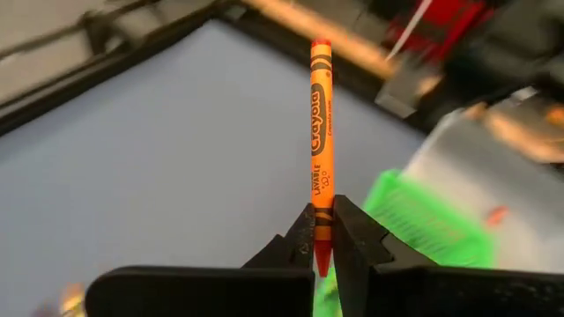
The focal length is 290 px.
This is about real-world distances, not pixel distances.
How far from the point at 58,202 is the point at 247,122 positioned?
0.19 meters

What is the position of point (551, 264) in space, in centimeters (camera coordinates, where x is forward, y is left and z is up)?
(32.0, -30.1, -11.7)

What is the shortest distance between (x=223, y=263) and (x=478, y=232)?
223 millimetres

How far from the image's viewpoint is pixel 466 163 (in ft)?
1.19

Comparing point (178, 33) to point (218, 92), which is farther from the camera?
point (178, 33)

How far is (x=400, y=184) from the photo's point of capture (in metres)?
0.26

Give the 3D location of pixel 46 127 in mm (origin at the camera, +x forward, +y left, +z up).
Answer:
(262, 221, 32)

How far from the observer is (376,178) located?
332mm

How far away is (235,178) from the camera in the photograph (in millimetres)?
283

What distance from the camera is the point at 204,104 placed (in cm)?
33.0

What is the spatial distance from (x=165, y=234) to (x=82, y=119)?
14.9 centimetres

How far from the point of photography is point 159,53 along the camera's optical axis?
14.25 inches

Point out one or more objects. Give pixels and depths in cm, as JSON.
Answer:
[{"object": "orange crayon", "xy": [322, 145], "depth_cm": 10.6}]

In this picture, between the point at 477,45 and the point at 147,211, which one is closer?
the point at 147,211

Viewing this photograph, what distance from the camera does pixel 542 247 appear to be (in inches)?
13.02

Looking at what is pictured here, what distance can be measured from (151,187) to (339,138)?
21.9cm

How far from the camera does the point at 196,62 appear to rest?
369mm

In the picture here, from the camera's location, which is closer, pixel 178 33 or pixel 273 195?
pixel 273 195
